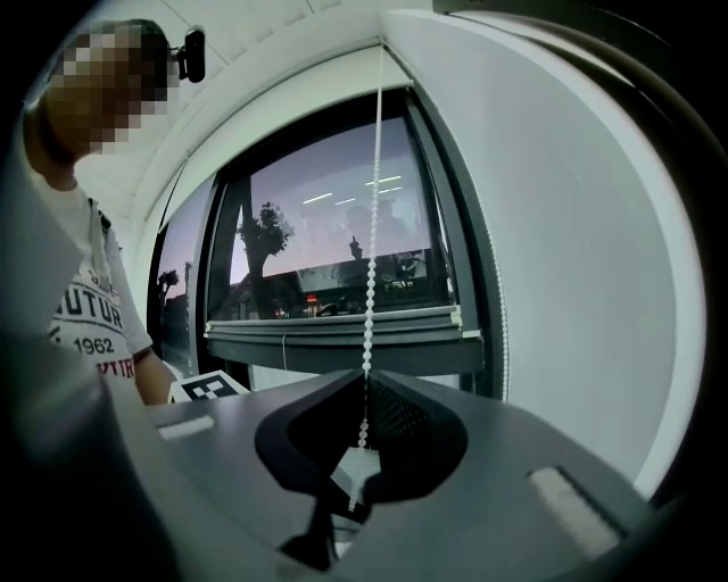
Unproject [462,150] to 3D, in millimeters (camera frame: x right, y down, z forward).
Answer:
(204, -297, 284)

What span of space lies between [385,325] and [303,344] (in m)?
0.192

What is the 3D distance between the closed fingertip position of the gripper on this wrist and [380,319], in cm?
22.8

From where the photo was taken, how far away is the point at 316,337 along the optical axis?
35.7 centimetres

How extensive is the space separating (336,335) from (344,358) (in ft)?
0.169

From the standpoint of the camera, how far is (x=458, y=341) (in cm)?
29.2

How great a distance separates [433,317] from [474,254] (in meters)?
0.138

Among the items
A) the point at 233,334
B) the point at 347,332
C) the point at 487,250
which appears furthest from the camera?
the point at 233,334

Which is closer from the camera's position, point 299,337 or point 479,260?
point 479,260

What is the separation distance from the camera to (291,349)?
0.379 m

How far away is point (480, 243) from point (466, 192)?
0.107 meters

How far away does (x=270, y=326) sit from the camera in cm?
39.9

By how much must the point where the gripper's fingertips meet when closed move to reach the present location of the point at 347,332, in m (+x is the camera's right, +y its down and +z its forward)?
(-0.034, 0.038, 0.235)

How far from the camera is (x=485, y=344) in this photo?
268mm

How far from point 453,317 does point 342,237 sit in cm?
31.3

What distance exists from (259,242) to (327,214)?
0.255 meters

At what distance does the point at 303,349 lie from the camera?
0.371 m

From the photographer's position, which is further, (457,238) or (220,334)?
(220,334)

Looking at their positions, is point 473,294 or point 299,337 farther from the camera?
point 299,337

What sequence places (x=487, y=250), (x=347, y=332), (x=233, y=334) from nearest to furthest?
(x=487, y=250) → (x=347, y=332) → (x=233, y=334)

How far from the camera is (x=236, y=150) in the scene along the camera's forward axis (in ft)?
1.695

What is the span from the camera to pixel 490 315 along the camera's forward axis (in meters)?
0.245

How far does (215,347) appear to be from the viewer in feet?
1.525

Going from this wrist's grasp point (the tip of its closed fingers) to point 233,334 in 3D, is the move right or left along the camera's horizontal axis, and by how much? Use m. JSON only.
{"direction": "left", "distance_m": 0.393}

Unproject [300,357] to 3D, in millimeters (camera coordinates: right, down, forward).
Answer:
(-156, 163, 371)

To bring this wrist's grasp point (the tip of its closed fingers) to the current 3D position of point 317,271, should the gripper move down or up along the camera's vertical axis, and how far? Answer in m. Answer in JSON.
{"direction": "up", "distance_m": 0.096}

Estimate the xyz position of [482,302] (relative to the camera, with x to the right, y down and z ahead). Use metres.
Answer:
(0.200, 0.026, 0.267)
